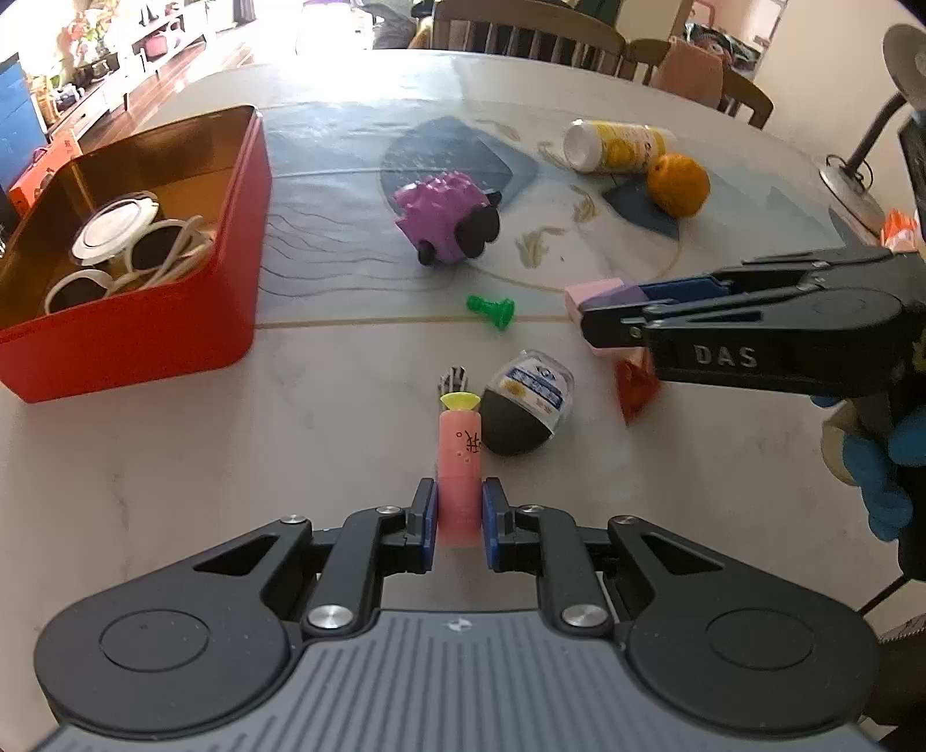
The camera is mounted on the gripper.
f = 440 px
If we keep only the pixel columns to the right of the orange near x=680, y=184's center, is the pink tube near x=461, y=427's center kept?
No.
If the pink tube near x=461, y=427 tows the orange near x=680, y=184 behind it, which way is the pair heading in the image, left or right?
Left.
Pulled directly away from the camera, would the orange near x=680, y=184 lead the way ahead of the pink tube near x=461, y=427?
Yes.
